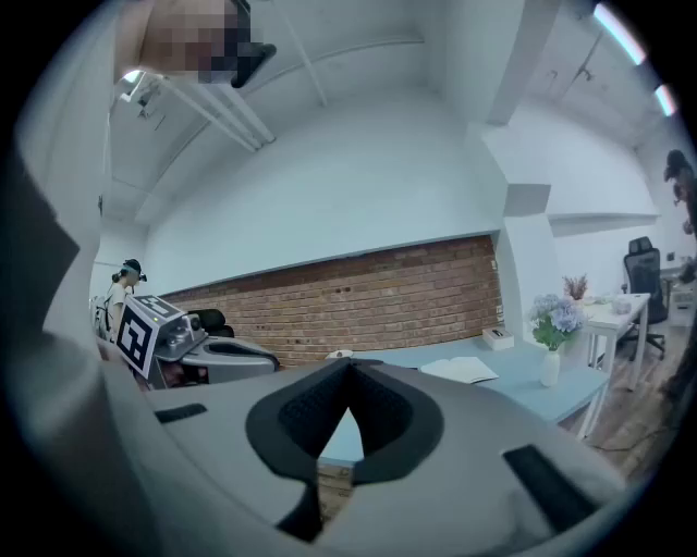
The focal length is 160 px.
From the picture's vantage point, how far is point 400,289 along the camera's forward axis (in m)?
1.048

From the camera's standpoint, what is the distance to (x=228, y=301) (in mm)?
1403

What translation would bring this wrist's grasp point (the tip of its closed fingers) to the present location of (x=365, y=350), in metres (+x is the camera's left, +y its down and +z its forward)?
(-0.114, 0.457, 0.961)

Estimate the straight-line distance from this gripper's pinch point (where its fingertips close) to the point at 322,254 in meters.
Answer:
0.970

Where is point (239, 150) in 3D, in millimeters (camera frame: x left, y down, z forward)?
(1271, -1454, 1380)

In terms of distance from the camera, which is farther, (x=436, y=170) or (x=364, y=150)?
(x=364, y=150)

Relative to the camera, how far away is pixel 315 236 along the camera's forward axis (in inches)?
41.81

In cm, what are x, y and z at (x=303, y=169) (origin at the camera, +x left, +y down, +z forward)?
(36.8, -85.6, 113.0)

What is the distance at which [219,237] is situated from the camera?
4.299 ft

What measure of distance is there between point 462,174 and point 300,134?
1393mm

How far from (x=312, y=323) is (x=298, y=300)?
20.1 centimetres

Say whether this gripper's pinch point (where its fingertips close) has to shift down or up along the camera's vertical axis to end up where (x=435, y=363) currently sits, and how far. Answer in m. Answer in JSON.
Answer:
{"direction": "down", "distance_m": 0.366}

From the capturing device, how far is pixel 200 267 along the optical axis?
4.481 ft

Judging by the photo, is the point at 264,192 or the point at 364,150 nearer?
the point at 364,150

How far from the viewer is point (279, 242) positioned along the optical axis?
1128 mm

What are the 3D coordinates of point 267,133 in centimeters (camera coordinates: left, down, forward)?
(79.1, -138.3, 116.5)

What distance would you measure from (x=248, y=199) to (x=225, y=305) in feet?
3.448

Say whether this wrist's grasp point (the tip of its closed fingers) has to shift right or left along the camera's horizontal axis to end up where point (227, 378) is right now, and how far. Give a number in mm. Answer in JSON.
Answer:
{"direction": "left", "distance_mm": 122}

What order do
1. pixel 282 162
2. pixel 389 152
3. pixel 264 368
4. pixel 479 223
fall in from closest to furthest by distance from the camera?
1. pixel 264 368
2. pixel 479 223
3. pixel 389 152
4. pixel 282 162

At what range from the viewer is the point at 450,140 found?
87.9cm

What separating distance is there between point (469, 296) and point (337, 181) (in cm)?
120.2

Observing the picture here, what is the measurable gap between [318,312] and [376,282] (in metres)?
0.473

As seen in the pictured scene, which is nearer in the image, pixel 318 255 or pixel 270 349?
pixel 318 255

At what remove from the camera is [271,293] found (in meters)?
1.275

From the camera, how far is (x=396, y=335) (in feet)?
3.380

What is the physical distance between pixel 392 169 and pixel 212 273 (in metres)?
1.780

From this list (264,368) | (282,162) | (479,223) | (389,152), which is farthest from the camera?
(282,162)
